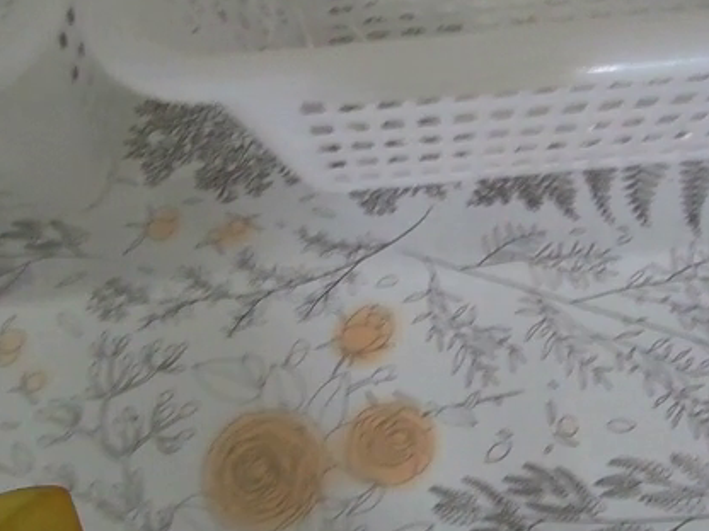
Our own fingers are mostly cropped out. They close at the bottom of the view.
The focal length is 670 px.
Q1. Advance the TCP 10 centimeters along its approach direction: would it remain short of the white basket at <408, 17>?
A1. yes

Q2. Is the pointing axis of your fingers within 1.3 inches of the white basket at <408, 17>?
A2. no

